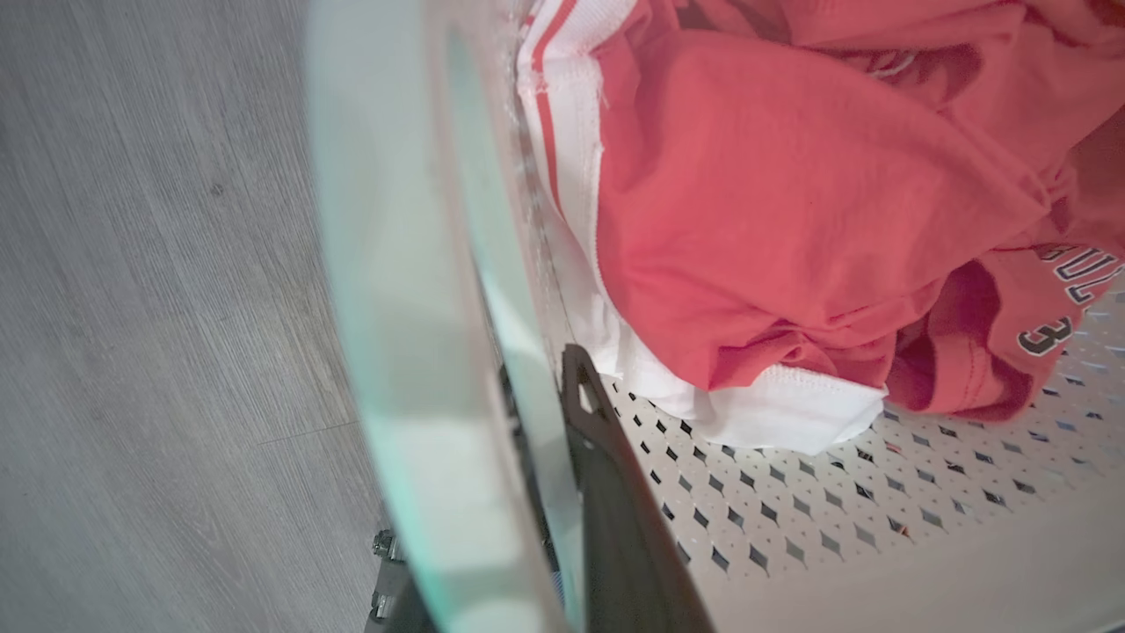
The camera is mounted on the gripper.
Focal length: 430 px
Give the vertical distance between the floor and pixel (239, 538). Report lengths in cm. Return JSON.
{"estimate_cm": 0.0}
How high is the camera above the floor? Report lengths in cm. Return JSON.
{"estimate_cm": 39.2}
